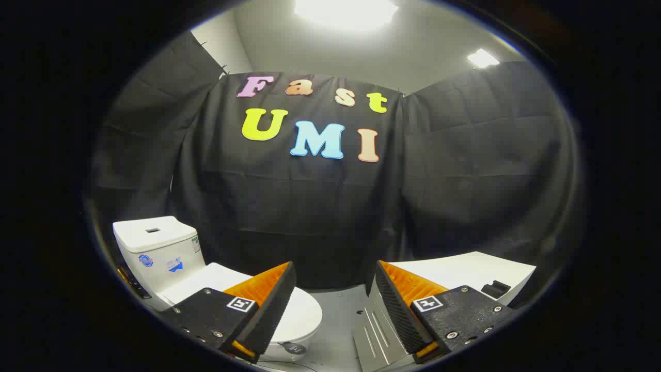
Need depth of the surface at (309, 138) from the camera.
1. 65.4 cm
2. 110.3 cm
=> 2
distance camera the surface at (389, 203)
1. 26.1 cm
2. 243.8 cm
3. 54.9 cm
4. 115.7 cm
=> 4
Compute the depth of the surface at (326, 273) in camera coordinates.
1. 103.6 cm
2. 58.2 cm
3. 32.7 cm
4. 184.5 cm
=> 1
For this photo, is the surface at (294, 126) or the surface at (431, 219) closer to the camera?
1. the surface at (431, 219)
2. the surface at (294, 126)
=> 1
Range to the surface at (395, 143)?
1. 336.7 cm
2. 121.6 cm
3. 202.4 cm
=> 2
